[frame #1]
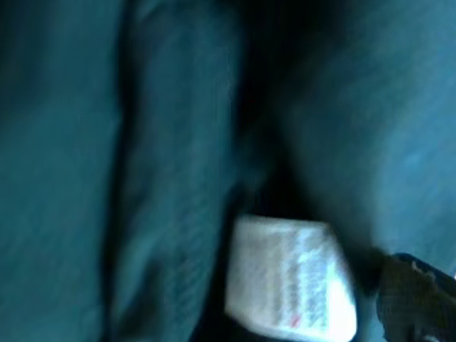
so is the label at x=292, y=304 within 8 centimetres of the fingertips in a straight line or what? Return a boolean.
true
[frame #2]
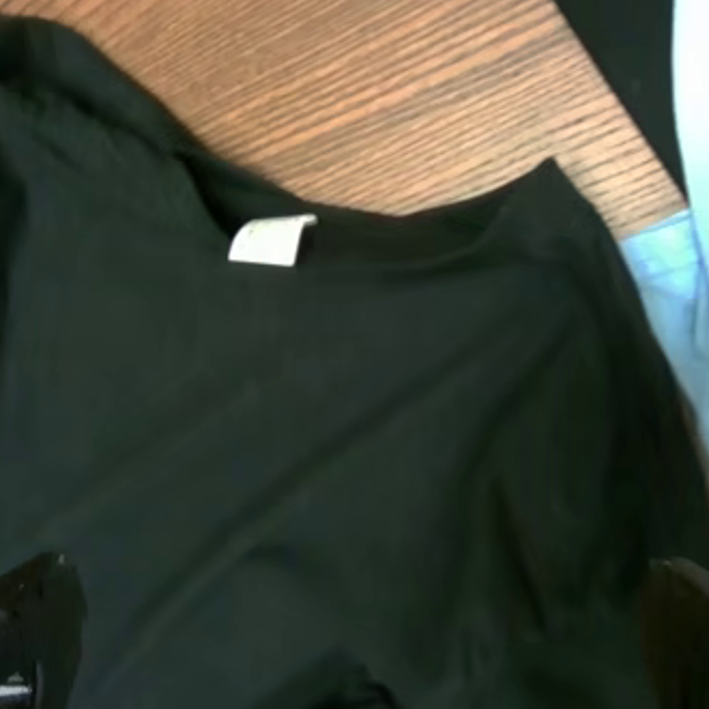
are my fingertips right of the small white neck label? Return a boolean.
true
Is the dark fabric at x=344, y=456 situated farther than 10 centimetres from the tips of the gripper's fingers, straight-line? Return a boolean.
true
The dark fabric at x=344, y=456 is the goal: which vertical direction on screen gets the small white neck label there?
down
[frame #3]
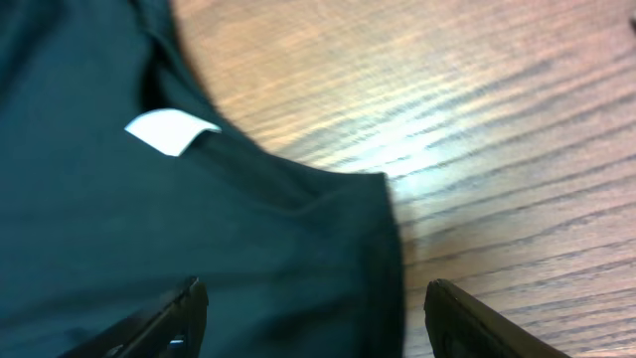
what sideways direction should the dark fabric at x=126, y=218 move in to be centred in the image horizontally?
right
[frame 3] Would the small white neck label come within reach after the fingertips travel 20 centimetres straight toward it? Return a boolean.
true
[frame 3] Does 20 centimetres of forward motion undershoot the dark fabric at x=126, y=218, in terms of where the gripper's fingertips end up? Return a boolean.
false
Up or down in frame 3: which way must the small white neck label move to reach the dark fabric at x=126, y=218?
down
